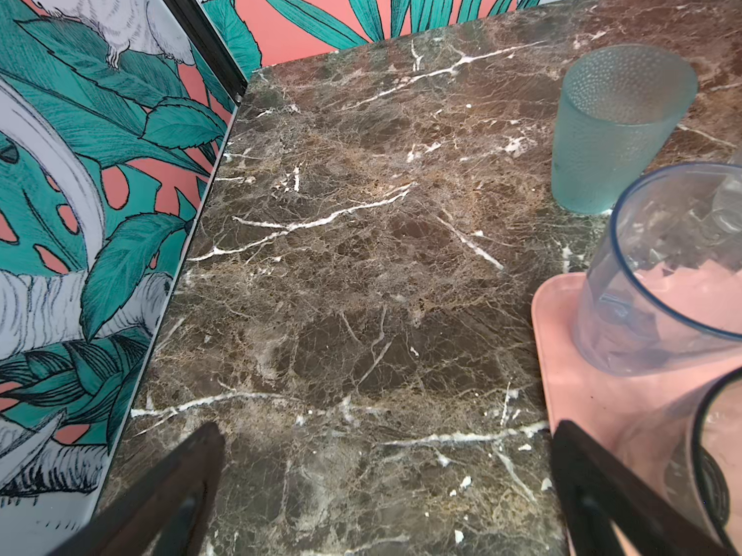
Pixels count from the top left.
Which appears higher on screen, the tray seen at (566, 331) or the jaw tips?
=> the tray seen at (566, 331)
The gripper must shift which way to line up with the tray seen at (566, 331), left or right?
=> right
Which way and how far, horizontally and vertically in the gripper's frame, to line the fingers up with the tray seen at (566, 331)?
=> right: 0.151 meters / down: 0.090 meters
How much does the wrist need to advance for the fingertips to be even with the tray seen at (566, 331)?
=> 0.150 meters
